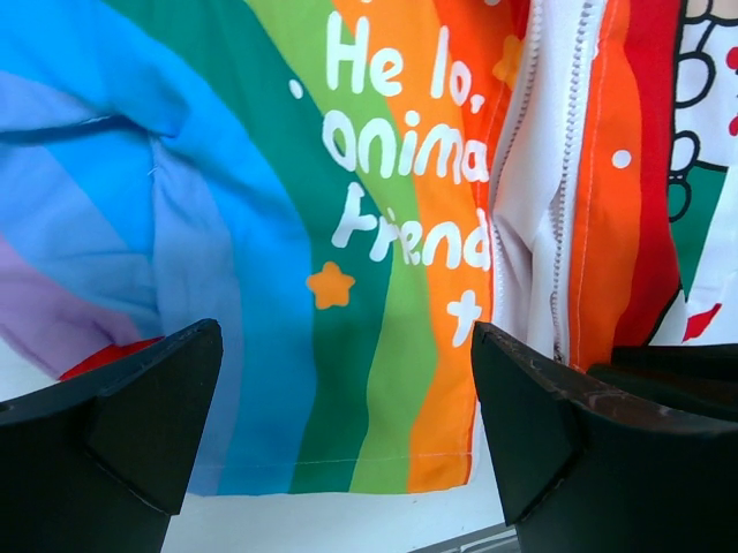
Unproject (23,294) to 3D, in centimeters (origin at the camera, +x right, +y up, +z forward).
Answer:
(-13.7, -0.5, 18.2)

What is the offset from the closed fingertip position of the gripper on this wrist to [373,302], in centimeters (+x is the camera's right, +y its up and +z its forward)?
(1.2, 0.6, 7.6)

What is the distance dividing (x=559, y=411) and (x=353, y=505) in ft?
0.690

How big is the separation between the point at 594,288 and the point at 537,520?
16.9 cm

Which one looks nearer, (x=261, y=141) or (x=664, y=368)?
(x=261, y=141)

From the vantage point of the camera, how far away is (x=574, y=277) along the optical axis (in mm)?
230

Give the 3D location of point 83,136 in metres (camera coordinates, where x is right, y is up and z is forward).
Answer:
(-0.108, 0.056, 0.175)

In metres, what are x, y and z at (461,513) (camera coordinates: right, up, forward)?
(0.065, -0.150, 0.290)

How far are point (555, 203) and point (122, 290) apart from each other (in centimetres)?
20.0

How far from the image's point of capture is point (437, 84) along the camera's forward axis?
0.702 ft

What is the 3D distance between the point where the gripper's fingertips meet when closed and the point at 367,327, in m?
0.079

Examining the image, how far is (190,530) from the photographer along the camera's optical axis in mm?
229

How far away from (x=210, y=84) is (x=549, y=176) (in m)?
0.154

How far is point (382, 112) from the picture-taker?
0.680 ft

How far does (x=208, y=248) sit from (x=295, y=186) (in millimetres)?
46

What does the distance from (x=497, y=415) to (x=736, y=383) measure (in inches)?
5.85

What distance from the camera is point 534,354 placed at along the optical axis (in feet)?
0.363

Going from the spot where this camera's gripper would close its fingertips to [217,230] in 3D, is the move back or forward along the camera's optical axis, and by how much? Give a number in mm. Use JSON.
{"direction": "forward", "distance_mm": 45}

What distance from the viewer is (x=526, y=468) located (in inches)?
3.91

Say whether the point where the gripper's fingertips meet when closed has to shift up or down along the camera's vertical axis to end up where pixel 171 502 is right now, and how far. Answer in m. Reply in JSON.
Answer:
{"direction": "down", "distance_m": 0.039}

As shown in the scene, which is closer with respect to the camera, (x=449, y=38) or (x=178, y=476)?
(x=178, y=476)

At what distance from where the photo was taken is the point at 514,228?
229mm

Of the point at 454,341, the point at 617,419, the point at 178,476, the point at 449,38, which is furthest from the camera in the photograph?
the point at 454,341

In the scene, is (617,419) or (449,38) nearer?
(617,419)

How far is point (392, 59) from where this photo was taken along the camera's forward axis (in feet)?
0.671

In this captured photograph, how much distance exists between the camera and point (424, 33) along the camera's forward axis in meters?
0.208

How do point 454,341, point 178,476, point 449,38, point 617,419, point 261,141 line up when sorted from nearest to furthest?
point 617,419 < point 178,476 < point 261,141 < point 449,38 < point 454,341
